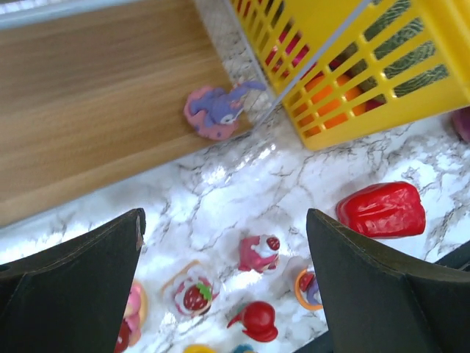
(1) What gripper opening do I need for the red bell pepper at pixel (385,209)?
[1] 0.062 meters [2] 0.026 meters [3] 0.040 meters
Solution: 1
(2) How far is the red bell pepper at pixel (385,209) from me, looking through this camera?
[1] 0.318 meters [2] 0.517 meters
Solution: 1
